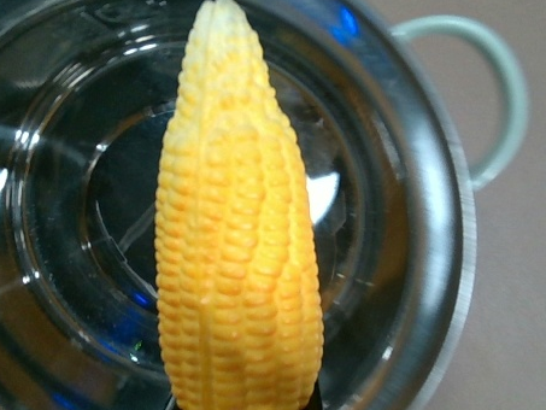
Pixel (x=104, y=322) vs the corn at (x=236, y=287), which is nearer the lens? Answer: That's the corn at (x=236, y=287).
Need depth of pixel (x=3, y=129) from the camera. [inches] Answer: 9.7 inches from the camera.
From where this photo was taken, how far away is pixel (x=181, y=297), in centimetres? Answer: 12.0 centimetres, roughly.
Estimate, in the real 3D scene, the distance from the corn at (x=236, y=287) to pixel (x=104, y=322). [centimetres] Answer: Looks like 19.6 centimetres.
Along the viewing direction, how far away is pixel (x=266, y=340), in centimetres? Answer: The depth is 11.8 centimetres.
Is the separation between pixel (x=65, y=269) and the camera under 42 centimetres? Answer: Yes
